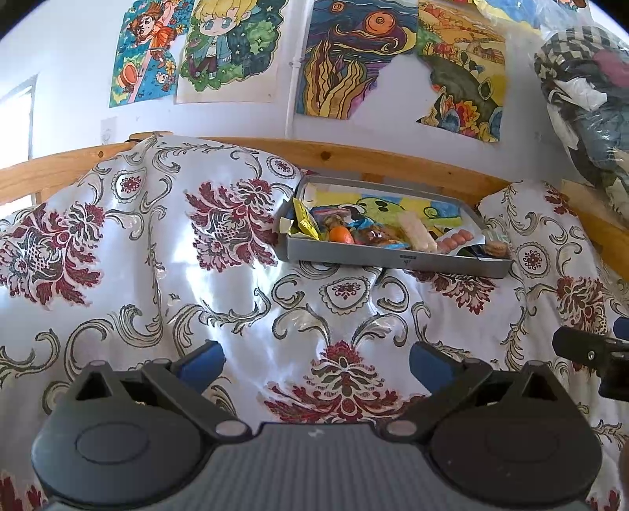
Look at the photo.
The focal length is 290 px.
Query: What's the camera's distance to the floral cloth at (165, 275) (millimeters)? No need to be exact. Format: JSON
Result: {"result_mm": 276}
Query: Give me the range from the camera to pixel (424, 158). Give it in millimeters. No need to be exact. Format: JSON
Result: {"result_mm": 587}
